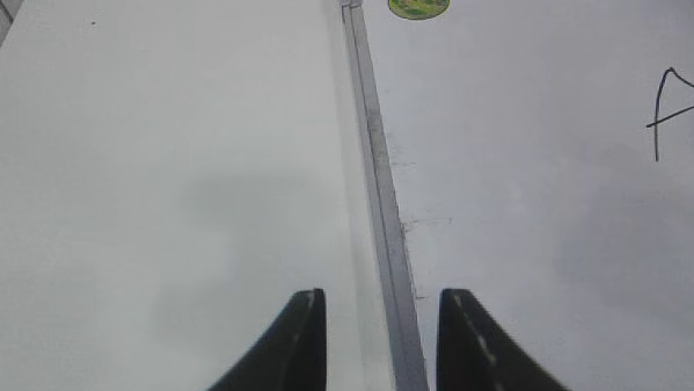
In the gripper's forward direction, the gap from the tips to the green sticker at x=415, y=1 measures 438 millimeters.
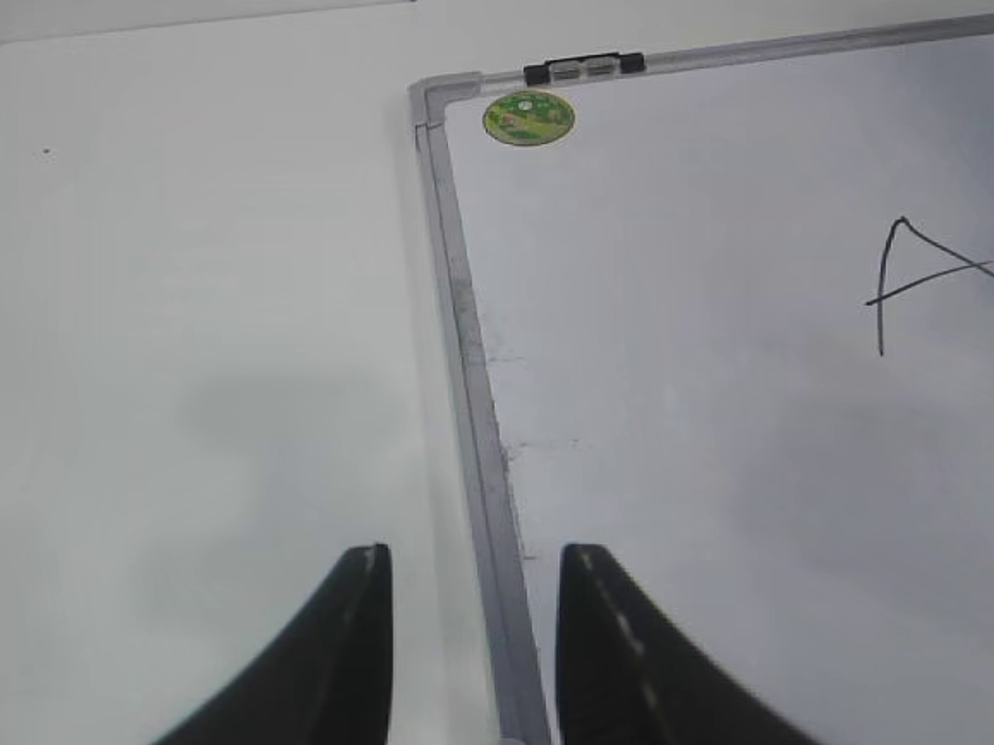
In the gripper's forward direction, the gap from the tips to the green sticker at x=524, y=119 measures 437 millimeters.
